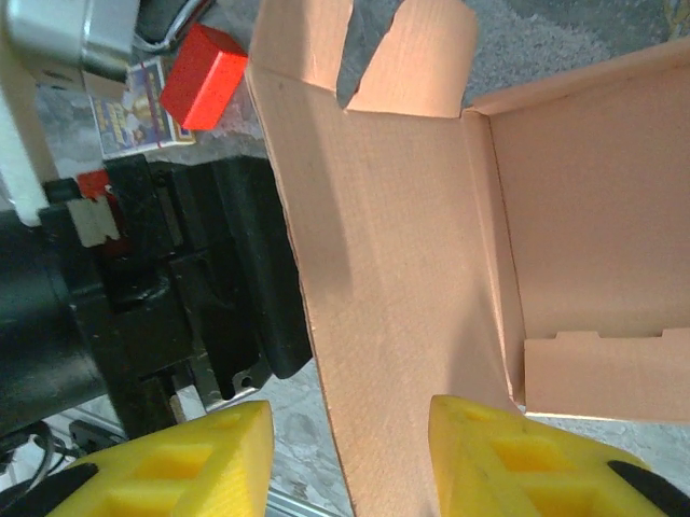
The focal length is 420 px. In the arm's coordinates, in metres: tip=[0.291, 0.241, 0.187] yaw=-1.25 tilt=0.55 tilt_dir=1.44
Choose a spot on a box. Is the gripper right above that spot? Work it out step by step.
Box: at (492, 252)
Spot straight below the gripper: (414, 348)
Error right in the image ~ 0.003 m
Error up in the image ~ 0.010 m
Image right, in the arm's axes = (cos(yaw), sin(yaw)) = (cos(-1.25), sin(-1.25)) = (0.315, -0.949)
Image up, in the arm's axes = (-sin(yaw), cos(yaw)) = (0.949, 0.315)
Move = error right * image right + error up * image up = 0.003 * (0.315, -0.949) + 0.010 * (0.949, 0.315) = (0.010, 0.000) m
Goal = tip + move = (0.291, 0.241) + (0.010, 0.000) = (0.301, 0.241) m
Length of the move = sqrt(0.010**2 + 0.000**2) = 0.010 m
Lined up (within 0.02 m)? 0.010 < 0.02, so yes
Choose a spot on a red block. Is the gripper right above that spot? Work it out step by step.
Red block: at (205, 78)
Spot straight below the gripper: (414, 348)
Error right in the image ~ -0.172 m
Error up in the image ~ 0.112 m
Image right, in the arm's axes = (cos(yaw), sin(yaw)) = (cos(-1.25), sin(-1.25)) = (0.315, -0.949)
Image up, in the arm's axes = (-sin(yaw), cos(yaw)) = (0.949, 0.315)
Move = error right * image right + error up * image up = -0.172 * (0.315, -0.949) + 0.112 * (0.949, 0.315) = (0.052, 0.199) m
Goal = tip + move = (0.291, 0.241) + (0.052, 0.199) = (0.343, 0.440) m
Length of the move = sqrt(0.052**2 + 0.199**2) = 0.206 m
Lined up (within 0.02 m)? 0.206 >= 0.02, so no
